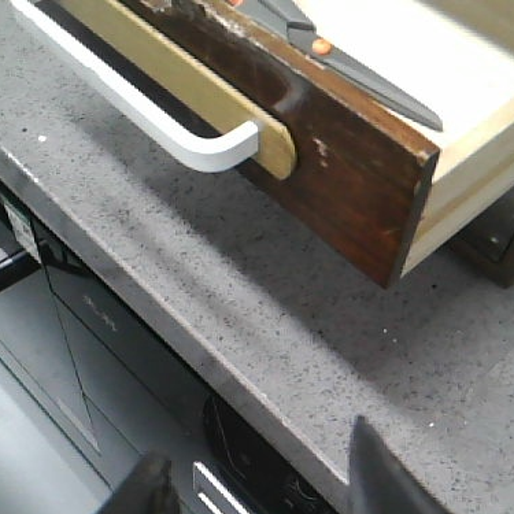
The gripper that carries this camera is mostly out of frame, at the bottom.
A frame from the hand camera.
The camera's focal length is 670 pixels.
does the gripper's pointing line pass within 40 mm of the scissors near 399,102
no
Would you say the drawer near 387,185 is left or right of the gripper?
Right.
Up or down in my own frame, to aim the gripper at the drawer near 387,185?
For pointing at the drawer near 387,185, the required vertical shift in gripper coordinates is up.
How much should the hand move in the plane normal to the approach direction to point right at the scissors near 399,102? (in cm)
It's 7.0 cm right and 5.0 cm up in the gripper's frame.
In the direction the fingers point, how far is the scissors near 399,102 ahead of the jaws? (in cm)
Something like 26.7 cm.
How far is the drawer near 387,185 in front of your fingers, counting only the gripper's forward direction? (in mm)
149 mm along the approach axis.
